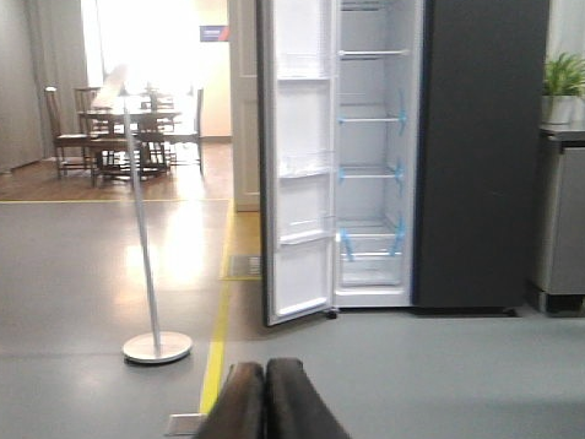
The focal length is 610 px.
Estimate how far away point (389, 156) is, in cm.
298.8
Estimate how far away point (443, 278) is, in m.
2.695
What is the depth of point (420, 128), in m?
2.573
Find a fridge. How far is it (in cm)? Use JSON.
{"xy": [401, 86], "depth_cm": 272.3}
